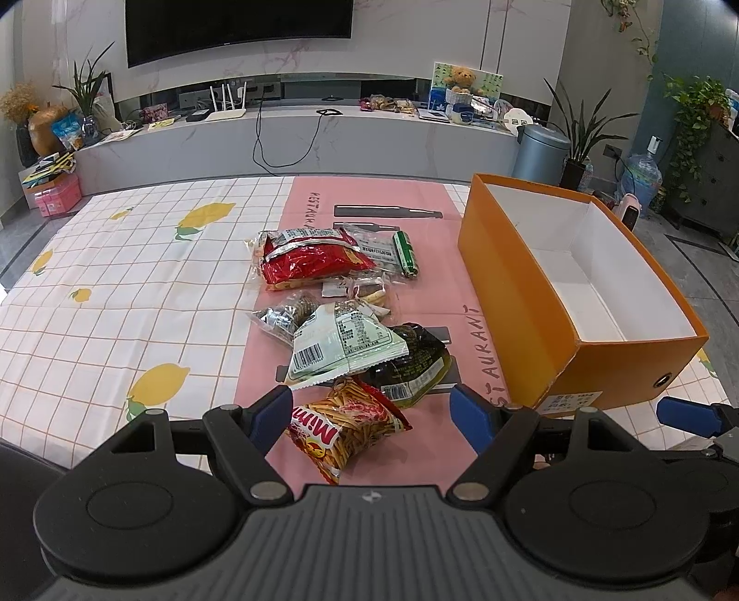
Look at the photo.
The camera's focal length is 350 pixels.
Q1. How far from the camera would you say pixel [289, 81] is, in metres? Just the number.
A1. 1.47

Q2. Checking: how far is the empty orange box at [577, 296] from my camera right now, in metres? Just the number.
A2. 0.41

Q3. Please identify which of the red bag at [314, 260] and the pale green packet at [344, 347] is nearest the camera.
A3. pale green packet

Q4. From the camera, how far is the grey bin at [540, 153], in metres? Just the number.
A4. 1.32

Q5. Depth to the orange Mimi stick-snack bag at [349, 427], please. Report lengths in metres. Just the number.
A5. 0.23

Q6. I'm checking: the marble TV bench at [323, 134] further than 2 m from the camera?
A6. No.

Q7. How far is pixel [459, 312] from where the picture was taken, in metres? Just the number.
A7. 0.38

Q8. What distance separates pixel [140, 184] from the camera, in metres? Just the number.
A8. 1.49

